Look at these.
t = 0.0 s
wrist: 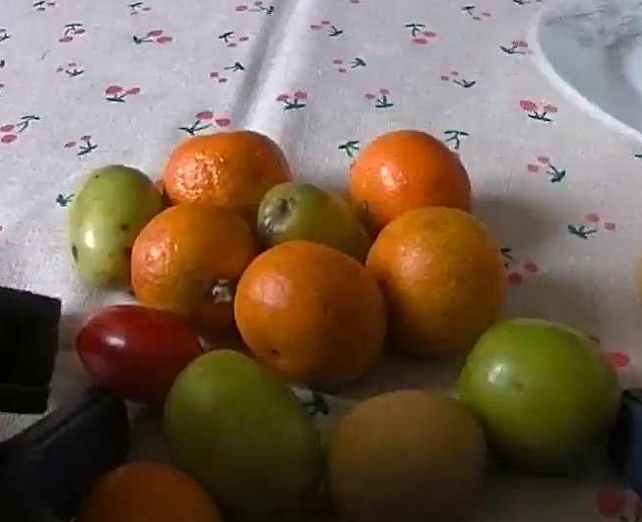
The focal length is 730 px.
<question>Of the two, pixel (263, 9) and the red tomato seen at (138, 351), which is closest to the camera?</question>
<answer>the red tomato seen at (138, 351)</answer>
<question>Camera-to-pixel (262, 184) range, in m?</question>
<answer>0.186 metres</answer>
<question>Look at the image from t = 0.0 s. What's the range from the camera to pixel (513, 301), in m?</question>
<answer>0.182 metres</answer>
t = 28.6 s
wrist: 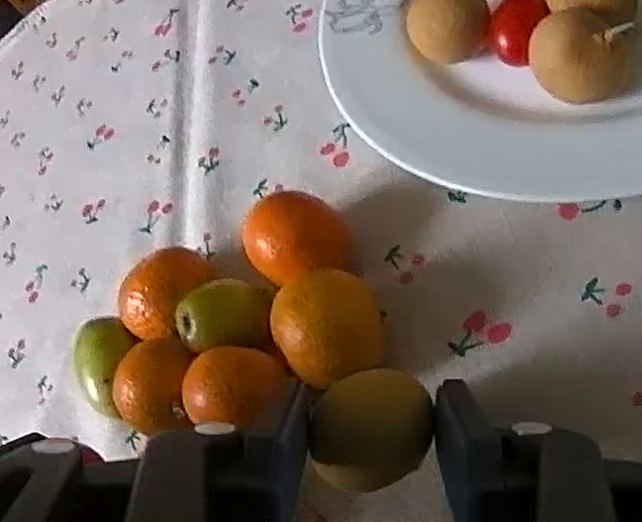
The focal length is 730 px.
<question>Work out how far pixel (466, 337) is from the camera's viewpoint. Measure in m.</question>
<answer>0.195 metres</answer>
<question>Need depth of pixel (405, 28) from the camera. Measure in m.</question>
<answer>0.252 metres</answer>
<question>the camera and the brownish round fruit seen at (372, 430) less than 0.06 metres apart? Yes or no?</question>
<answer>no</answer>
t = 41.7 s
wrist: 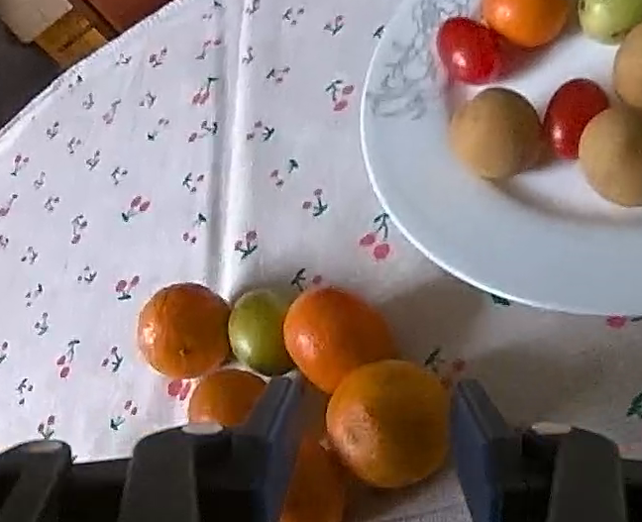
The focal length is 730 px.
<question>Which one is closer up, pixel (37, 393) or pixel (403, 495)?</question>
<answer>pixel (403, 495)</answer>
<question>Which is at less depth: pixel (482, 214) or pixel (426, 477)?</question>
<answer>pixel (426, 477)</answer>
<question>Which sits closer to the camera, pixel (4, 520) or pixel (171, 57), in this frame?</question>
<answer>pixel (4, 520)</answer>
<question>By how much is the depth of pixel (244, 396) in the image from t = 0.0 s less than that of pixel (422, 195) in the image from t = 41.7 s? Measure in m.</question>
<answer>0.092 metres</answer>
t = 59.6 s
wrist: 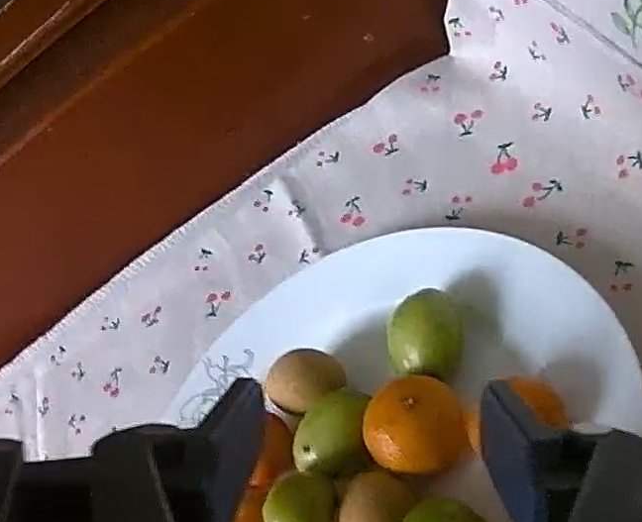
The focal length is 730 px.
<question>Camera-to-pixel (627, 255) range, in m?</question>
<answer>0.262 metres</answer>
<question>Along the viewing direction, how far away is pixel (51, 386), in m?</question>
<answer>0.404 metres</answer>
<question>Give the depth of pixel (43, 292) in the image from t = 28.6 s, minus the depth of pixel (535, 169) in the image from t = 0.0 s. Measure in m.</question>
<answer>0.082 metres</answer>
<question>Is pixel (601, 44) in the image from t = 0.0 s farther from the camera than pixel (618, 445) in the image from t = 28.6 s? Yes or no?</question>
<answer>yes</answer>
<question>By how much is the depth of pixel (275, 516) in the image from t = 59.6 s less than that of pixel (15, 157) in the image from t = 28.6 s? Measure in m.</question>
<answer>0.141 metres</answer>
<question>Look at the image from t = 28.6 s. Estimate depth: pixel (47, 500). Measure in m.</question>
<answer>0.078 metres</answer>
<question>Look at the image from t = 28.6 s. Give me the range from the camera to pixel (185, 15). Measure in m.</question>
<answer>0.350 metres</answer>
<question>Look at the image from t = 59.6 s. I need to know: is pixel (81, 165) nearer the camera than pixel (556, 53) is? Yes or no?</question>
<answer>no</answer>
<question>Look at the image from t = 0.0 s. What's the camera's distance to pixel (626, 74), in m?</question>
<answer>0.254 metres</answer>
